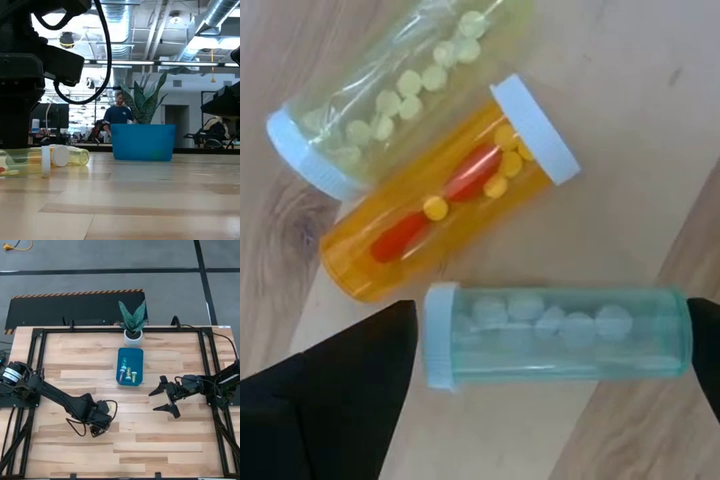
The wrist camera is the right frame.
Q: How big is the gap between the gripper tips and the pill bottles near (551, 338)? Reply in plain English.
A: Measured at the fingertips, my distance to the pill bottles near (551, 338) is 0.7 centimeters.
